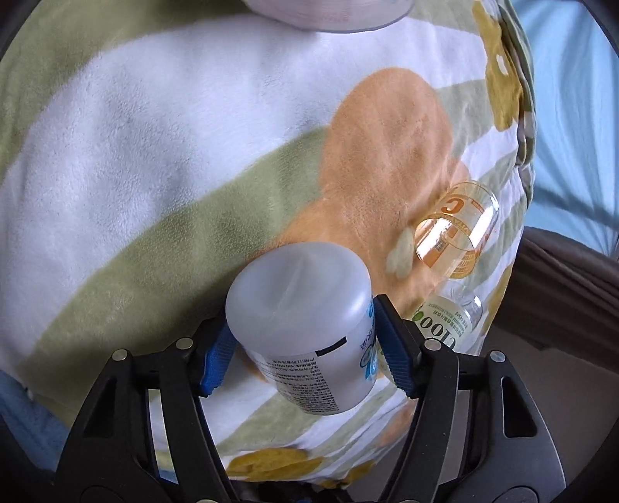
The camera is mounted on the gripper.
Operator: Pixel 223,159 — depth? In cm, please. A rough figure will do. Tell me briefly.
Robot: Along the camera's viewing axis, pixel 223,159 is 8 cm out.
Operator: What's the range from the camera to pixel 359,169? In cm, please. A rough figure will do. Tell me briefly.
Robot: Looking through the camera, pixel 359,169 is about 12 cm away.
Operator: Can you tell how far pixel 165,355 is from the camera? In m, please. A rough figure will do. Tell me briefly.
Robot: Measured from the camera, pixel 165,355 is 0.06 m away.
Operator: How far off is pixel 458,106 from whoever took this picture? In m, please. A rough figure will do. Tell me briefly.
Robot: The camera is separated from pixel 458,106 by 0.17 m.
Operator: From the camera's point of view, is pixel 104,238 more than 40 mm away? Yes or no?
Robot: Yes.
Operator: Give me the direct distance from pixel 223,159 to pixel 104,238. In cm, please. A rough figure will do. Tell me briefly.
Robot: Going straight from pixel 223,159 to pixel 104,238 covers 5 cm.
